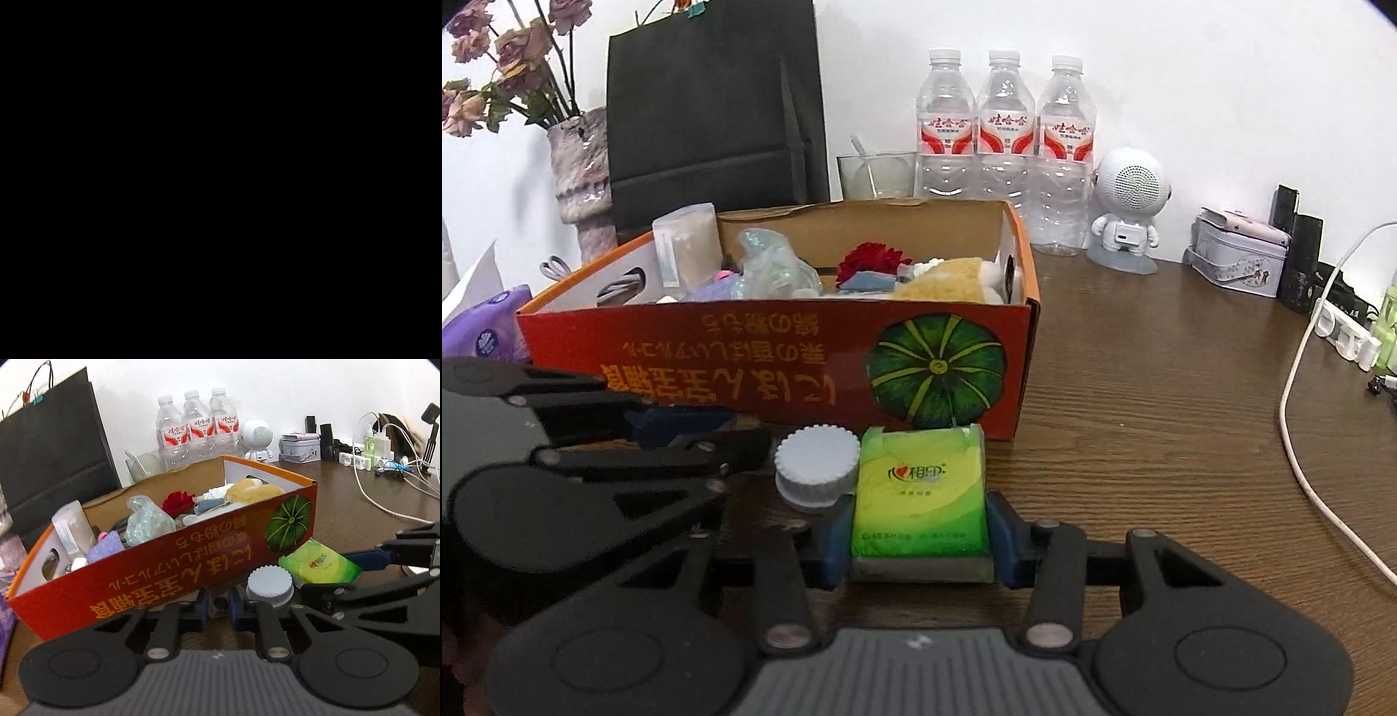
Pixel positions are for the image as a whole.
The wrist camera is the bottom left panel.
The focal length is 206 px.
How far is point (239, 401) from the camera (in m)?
0.440
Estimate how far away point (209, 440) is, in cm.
41.9
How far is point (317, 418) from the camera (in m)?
0.537
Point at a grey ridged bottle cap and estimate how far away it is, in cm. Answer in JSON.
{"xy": [269, 586], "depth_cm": 15.6}
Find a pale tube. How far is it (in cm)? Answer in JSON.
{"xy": [73, 526], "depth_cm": 24.5}
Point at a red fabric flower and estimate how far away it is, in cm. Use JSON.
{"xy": [178, 503], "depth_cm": 31.0}
